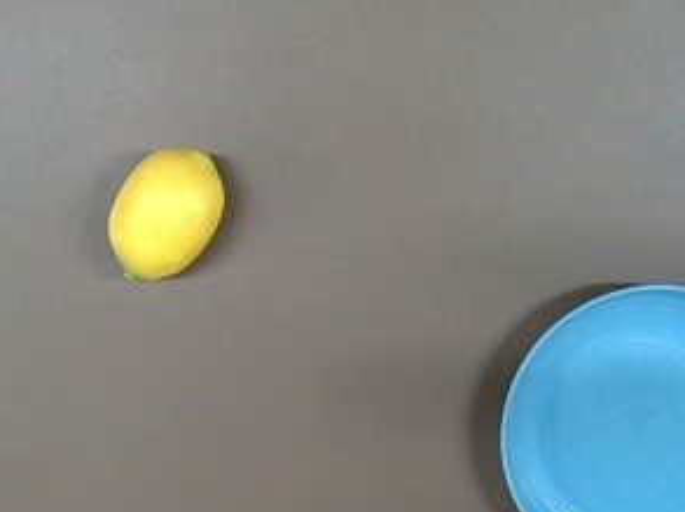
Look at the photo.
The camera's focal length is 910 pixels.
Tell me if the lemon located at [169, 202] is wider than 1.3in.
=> yes
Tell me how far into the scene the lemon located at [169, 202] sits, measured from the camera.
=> I'd say 531mm.
